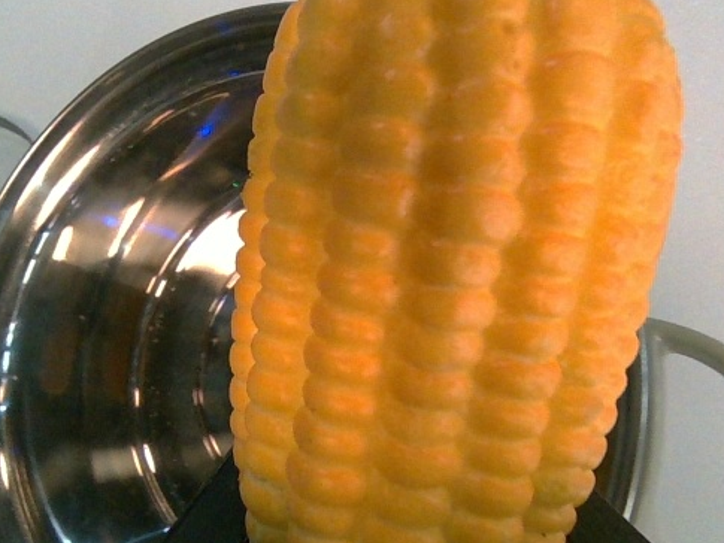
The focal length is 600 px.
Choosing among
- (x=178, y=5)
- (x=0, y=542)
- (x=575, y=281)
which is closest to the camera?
(x=575, y=281)

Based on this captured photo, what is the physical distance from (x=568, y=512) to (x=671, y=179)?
3.7 cm

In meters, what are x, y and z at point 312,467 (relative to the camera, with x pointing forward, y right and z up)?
(0.061, -0.005, -0.020)

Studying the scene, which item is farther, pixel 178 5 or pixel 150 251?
pixel 178 5

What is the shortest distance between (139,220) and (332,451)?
0.758 ft

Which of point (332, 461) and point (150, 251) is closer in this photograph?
point (332, 461)

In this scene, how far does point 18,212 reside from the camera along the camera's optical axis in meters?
0.229

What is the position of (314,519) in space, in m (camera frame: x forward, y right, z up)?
(0.061, -0.005, -0.026)

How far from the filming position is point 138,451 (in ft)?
0.906

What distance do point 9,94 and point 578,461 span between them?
47.9 cm

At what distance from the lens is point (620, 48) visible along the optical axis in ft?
0.199

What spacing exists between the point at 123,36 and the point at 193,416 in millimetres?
268

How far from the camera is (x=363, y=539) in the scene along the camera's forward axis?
0.202 feet

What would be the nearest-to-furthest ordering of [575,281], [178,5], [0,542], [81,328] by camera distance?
1. [575,281]
2. [0,542]
3. [81,328]
4. [178,5]

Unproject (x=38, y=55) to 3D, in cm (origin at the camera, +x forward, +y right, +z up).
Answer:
(42.1, -23.5, 15.7)

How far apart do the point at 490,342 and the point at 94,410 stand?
25.3cm

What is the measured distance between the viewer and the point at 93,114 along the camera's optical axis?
0.735 ft

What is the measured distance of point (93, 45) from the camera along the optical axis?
40.7 cm

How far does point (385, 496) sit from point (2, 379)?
0.742 feet

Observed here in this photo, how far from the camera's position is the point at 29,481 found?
0.228 meters

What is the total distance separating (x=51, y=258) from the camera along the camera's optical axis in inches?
9.50

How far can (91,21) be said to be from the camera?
1.356 ft

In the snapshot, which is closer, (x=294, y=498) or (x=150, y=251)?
(x=294, y=498)
